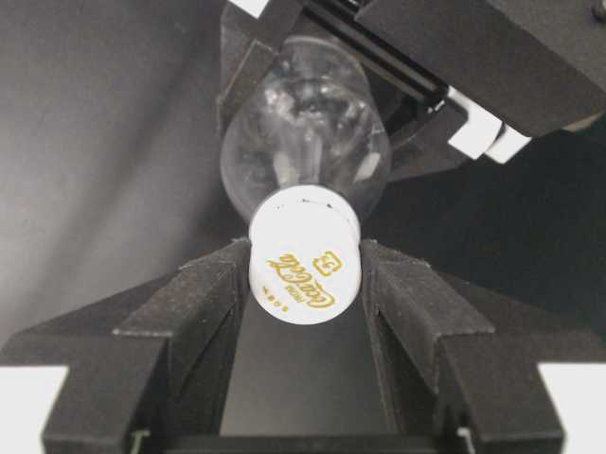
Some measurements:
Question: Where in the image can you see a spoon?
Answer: I don't see any spoon in this image.

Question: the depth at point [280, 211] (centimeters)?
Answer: 16.3 centimeters

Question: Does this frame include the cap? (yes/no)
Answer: yes

